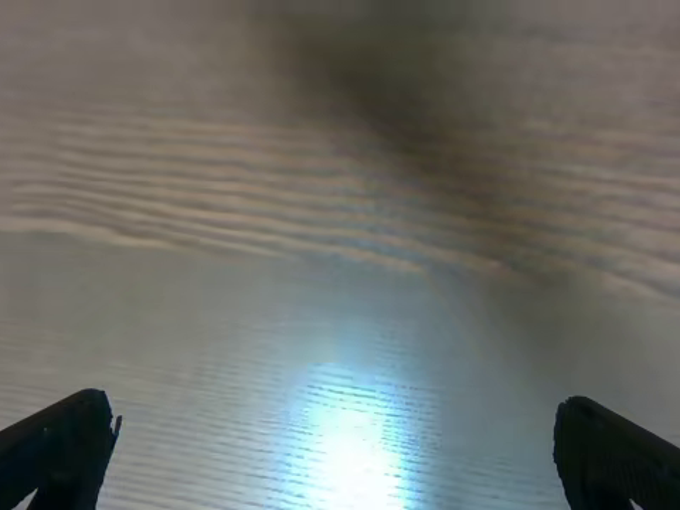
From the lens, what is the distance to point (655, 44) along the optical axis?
271 mm

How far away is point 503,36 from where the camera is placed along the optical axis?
27.8 cm

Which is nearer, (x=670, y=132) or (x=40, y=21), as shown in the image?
(x=670, y=132)

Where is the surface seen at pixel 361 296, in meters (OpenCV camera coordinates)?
(0.014, 0.026, 0.286)

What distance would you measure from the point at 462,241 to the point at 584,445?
204 mm

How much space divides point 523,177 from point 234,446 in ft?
0.810

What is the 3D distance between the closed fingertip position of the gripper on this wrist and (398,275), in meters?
0.194

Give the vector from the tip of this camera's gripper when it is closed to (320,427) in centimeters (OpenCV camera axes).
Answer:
(-1.0, 7.5, 19.4)

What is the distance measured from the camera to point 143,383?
298 mm

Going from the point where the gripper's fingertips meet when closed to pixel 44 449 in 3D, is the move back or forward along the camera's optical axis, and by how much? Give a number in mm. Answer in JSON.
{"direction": "back", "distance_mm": 21}

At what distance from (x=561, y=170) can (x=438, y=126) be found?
0.078m

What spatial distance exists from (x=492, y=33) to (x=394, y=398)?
231 mm

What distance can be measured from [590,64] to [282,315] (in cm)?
24.0

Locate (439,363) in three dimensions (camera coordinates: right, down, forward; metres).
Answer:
(0.061, 0.067, 0.283)

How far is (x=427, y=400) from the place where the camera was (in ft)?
0.932

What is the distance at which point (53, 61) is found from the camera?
0.300 m

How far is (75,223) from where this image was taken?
0.984ft

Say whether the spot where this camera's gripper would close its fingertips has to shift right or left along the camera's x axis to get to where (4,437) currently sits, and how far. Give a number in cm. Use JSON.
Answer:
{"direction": "left", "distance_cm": 5.0}

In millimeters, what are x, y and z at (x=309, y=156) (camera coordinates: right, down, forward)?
(-19, -61, 288)

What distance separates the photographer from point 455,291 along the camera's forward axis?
282 millimetres

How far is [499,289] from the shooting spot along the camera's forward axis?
28.0 centimetres

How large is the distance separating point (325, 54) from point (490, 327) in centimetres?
19.7

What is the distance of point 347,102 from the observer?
28.6 centimetres
